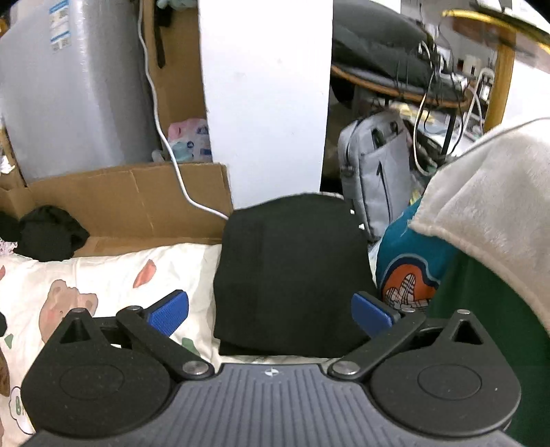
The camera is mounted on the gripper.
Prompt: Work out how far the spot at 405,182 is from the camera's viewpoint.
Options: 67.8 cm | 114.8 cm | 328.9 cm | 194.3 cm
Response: 67.8 cm

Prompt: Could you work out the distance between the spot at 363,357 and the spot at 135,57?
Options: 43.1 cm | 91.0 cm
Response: 91.0 cm

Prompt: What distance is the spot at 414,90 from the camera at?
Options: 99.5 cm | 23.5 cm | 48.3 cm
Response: 48.3 cm

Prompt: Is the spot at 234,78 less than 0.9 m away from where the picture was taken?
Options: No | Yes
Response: Yes

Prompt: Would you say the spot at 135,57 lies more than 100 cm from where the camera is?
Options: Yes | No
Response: No

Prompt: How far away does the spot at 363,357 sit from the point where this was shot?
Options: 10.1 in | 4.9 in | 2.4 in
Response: 2.4 in

